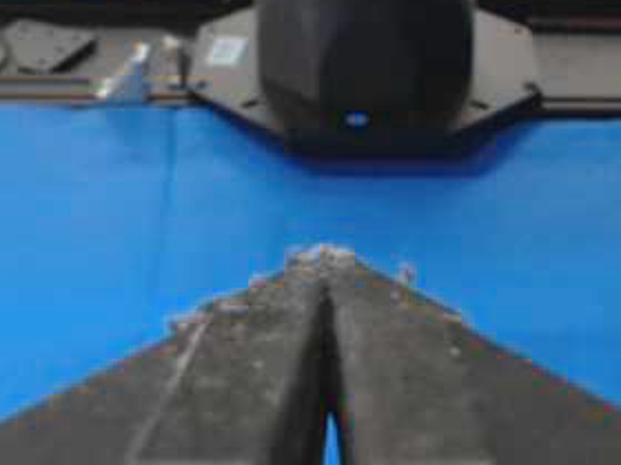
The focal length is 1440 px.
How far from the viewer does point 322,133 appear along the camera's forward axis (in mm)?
764

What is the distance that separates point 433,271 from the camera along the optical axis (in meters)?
0.684

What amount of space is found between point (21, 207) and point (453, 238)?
221 mm

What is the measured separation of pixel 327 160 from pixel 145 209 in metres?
0.104

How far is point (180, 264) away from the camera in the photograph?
694mm

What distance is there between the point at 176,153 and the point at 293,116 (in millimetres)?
67

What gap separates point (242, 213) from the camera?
73.3 cm

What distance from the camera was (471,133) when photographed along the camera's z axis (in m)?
0.771

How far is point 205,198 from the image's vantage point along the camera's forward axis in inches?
29.37

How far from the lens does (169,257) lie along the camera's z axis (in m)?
0.700

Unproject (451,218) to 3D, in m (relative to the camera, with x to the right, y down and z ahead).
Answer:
(0.071, -0.007, 0.724)

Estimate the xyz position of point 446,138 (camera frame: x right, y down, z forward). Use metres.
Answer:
(0.072, -0.050, 0.762)

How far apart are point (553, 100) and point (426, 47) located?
9.0 cm

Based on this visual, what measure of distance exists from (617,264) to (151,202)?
23.7cm

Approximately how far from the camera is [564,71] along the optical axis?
87.3 cm

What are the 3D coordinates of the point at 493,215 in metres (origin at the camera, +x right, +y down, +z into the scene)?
(0.092, -0.008, 0.725)

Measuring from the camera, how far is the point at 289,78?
2.632 ft

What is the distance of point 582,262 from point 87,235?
0.796 feet
